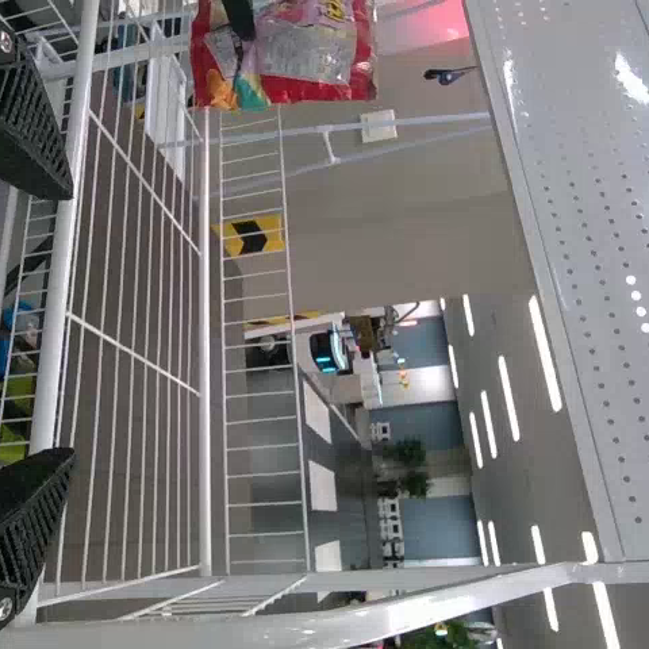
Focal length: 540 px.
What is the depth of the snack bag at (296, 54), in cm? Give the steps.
True size ≈ 20.6 cm
Endpoints: (191, 54), (373, 54)
Apparent size = 373 − 191 = 182 px
Distance = focal length × true size ÷ apparent size = 540 × 20.6 ÷ 182 = 61.1 cm
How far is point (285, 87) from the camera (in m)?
0.595
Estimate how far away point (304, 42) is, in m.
0.575
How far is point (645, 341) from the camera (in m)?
0.478
